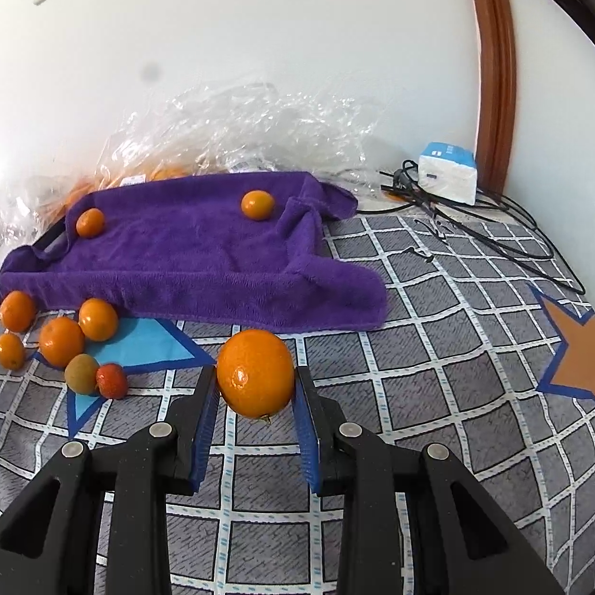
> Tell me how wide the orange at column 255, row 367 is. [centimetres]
Around 3cm across.
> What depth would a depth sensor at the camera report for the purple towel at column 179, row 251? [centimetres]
28cm from the camera.
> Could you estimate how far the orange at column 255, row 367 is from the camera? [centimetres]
10cm, roughly.
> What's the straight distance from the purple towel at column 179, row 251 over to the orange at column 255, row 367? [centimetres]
About 20cm apart.
